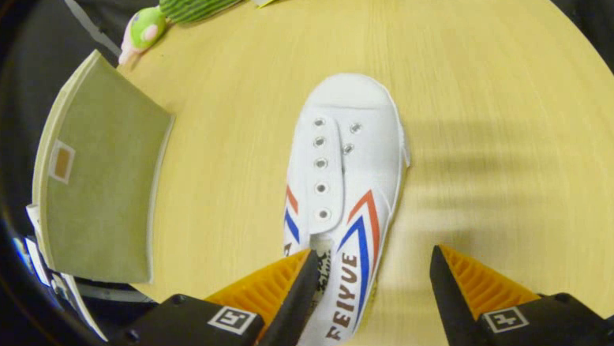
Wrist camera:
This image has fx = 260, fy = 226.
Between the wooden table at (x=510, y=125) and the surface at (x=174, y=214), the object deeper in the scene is the surface at (x=174, y=214).
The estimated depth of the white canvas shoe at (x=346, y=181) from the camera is 16.5 centimeters.
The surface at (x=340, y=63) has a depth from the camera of 26.2 centimeters.
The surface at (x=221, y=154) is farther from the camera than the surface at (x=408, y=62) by 5.5 centimeters.
